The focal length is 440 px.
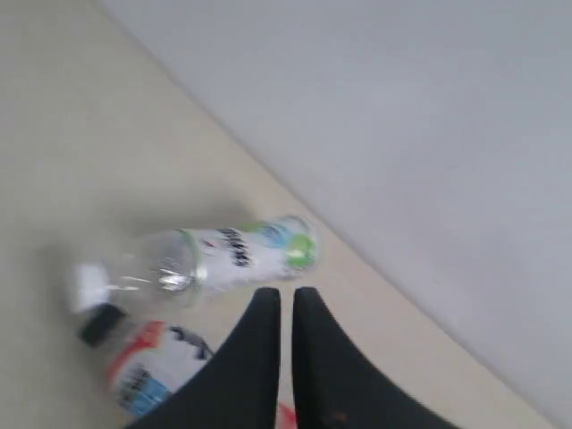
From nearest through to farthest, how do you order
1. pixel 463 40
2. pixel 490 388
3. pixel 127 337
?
pixel 127 337, pixel 463 40, pixel 490 388

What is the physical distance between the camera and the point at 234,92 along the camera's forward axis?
0.588 meters

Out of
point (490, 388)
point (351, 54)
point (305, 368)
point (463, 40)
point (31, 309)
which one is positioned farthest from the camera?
point (490, 388)

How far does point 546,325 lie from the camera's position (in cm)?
50.0

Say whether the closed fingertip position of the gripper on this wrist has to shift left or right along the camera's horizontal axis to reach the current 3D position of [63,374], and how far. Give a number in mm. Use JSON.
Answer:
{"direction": "left", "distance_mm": 164}

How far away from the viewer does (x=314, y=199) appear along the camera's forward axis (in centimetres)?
59.3

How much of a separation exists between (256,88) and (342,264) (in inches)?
9.79

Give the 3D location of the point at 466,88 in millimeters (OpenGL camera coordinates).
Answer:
(175, 105, -427)

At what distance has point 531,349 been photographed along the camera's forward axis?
0.526 m

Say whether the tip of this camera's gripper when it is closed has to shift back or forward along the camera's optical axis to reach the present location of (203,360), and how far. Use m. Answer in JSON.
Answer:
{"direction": "forward", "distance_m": 0.192}

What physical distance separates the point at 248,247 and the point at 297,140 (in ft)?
0.680

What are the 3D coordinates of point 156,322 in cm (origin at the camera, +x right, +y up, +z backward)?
(-9.5, -9.3, -33.2)

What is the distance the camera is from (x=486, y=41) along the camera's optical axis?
0.399 meters

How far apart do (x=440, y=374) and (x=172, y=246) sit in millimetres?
339

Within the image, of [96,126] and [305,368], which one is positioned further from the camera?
[96,126]

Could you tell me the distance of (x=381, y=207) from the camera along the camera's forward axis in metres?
0.542

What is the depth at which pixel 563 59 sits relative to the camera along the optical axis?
37.3 centimetres

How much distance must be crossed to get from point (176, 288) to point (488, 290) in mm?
360

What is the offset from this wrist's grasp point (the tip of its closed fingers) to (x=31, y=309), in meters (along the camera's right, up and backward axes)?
(-0.199, -0.057, -0.231)

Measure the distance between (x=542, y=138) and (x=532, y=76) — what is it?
5.9cm

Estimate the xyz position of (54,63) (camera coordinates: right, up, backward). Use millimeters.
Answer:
(-287, 168, -557)

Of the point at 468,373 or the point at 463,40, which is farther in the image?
the point at 468,373

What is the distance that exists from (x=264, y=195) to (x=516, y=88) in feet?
1.002

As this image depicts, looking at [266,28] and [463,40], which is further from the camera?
[266,28]

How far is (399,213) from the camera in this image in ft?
1.747

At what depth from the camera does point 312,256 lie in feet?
1.446

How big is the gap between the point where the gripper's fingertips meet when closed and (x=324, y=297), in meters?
0.392
